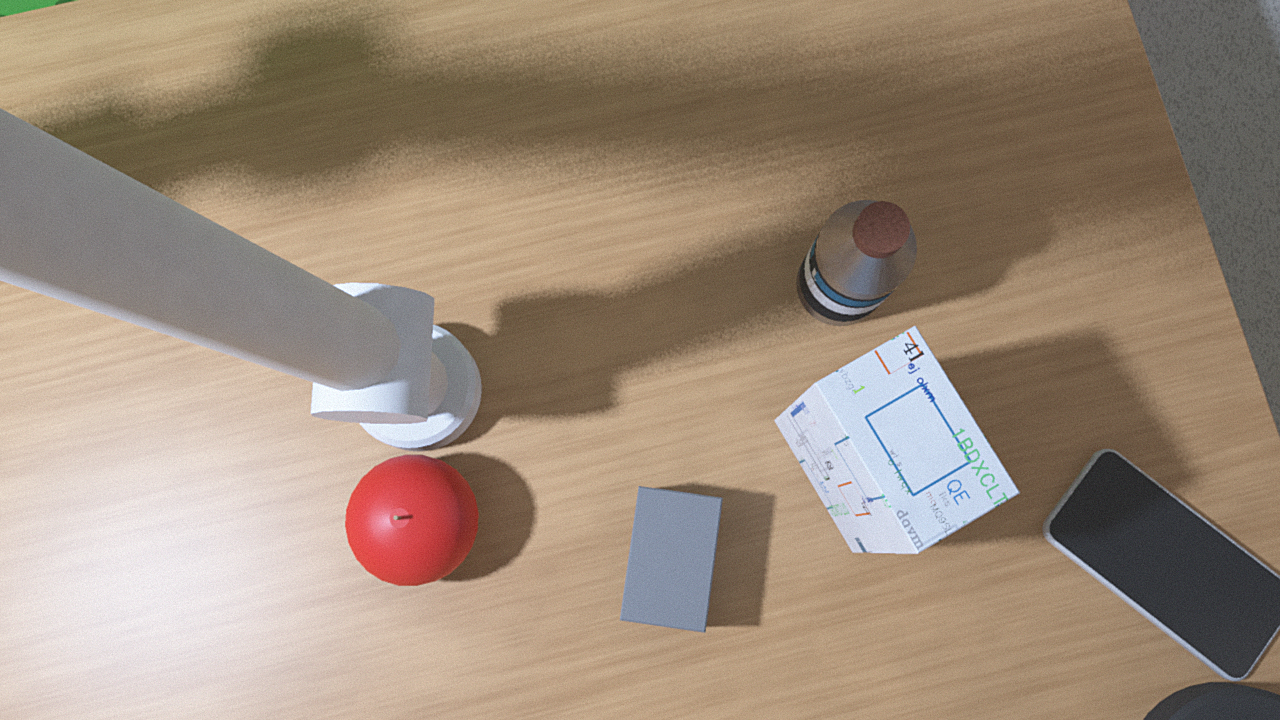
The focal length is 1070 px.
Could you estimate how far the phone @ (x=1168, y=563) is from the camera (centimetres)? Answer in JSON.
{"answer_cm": 69.6}

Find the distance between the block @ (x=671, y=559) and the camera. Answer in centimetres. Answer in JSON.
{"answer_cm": 65.5}

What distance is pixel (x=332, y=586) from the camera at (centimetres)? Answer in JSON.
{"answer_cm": 69.9}

